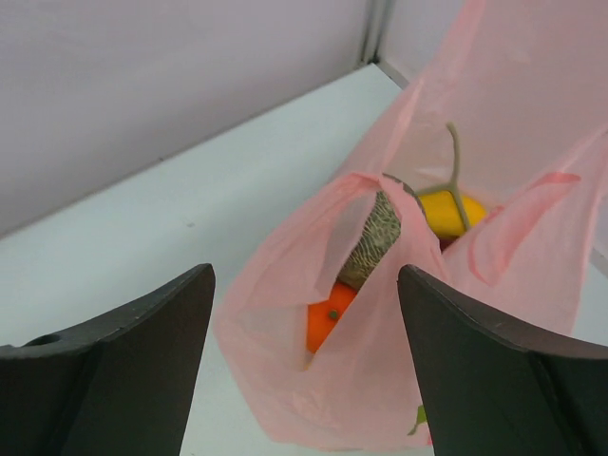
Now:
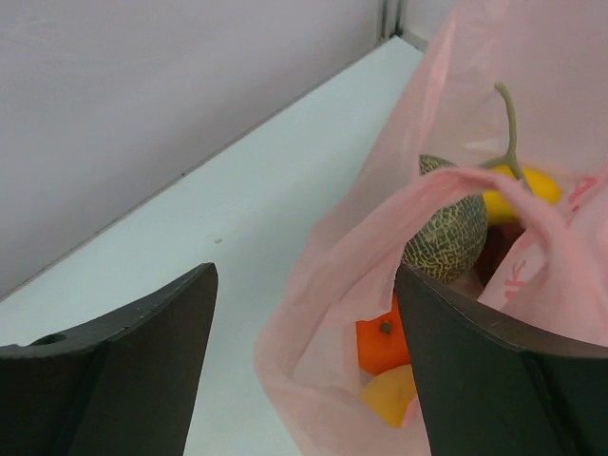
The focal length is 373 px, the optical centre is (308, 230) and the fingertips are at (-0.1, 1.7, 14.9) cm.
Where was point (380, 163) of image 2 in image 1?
[345, 176]
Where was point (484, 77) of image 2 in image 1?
[439, 119]
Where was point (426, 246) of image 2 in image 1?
[374, 249]
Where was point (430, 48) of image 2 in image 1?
[401, 95]
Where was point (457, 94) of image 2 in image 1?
[417, 131]
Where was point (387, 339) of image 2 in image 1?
[332, 325]
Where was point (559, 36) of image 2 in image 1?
[500, 95]
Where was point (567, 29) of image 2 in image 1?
[507, 91]
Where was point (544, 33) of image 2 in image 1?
[490, 91]
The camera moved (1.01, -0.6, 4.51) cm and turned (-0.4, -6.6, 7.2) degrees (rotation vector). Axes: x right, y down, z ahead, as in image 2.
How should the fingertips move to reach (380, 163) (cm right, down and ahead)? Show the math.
Match in image 1: (345, 176)
Lens distortion: small
Without the rotation = (345, 176) rotated by (0.4, 6.6, -7.2) degrees = (382, 165)
Disparity in x = 382 - 380 = 2 px, too small to triangulate
Depth ≈ 25.2 cm
Right of the camera = (x - centre x) * depth / focal length = (380 - 308) * 25.2 / 373 = 4.9 cm
Down from the camera = (y - centre y) * depth / focal length = (163 - 230) * 25.2 / 373 = -4.5 cm
Offset = (right, down, depth) - fingertips = (4.9, -4.5, 25.2) - (-0.1, 1.7, 14.9) = (5.0, -6.2, 10.3) cm
Between the fingers? no
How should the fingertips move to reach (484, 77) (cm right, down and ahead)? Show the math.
Match in image 1: (439, 119)
Lens distortion: small, but there's too little parallax to triangulate reliably
Depth ≈ 28.2 cm
Right of the camera ≈ 13.5 cm
Down from the camera ≈ -11.7 cm
Offset = (right, down, depth) - fingertips = (13.5, -11.7, 28.2) - (-0.1, 1.7, 14.9) = (13.6, -13.4, 13.3) cm
Between the fingers? no
